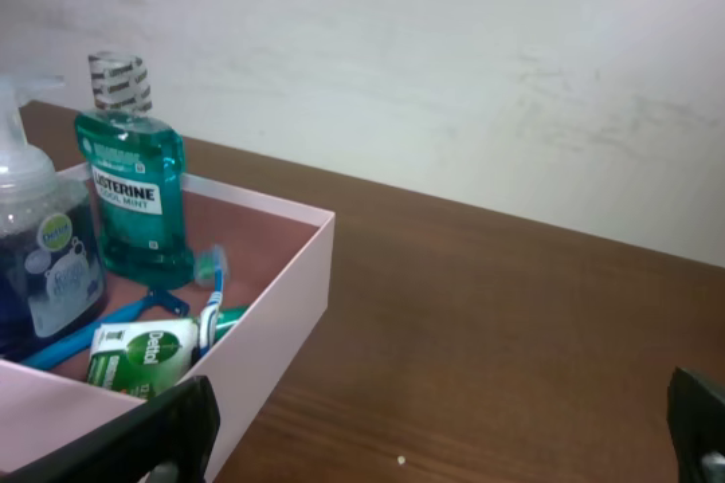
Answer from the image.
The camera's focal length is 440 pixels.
Query: What is the depth value of the blue razor @ (46, 360)? (in meters)
Result: 0.270 m.
Query: Am I to the right of the mouthwash bottle @ (129, 145), meaning I should slide left? Yes or no?
Result: Yes.
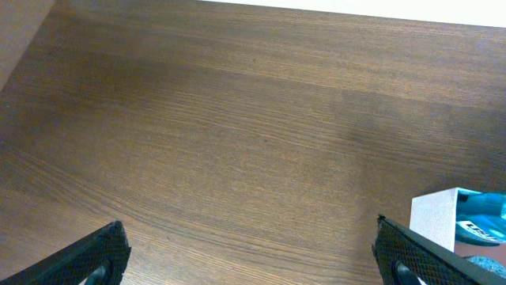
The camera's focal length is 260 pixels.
Query: What is the depth value of the teal mouthwash bottle? (in meters)
Result: 0.225 m.
Query: Am I to the right of the teal mouthwash bottle, meaning I should slide left? Yes or no?
Result: No.
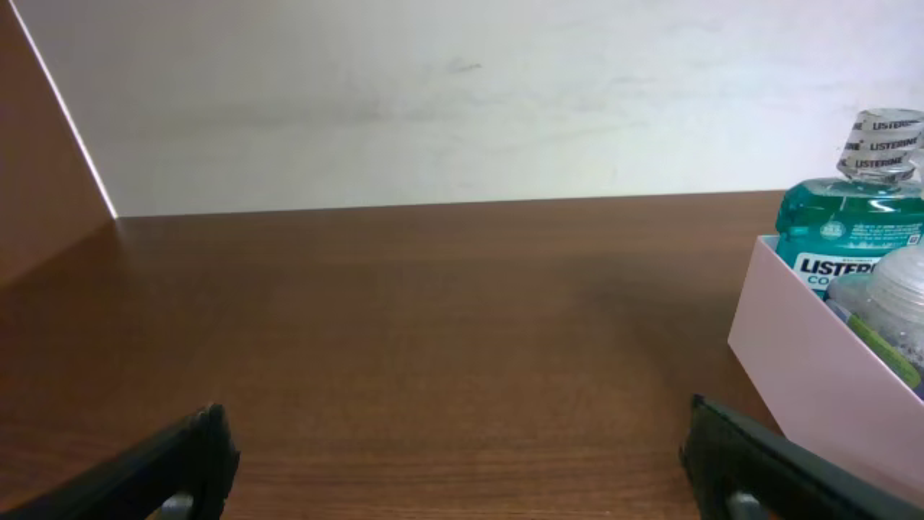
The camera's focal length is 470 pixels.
Query: What is the depth value of the teal mouthwash bottle? (in meters)
Result: 0.262 m.
Query: Am I to the right of the teal mouthwash bottle, meaning I should slide left? Yes or no?
Result: No.
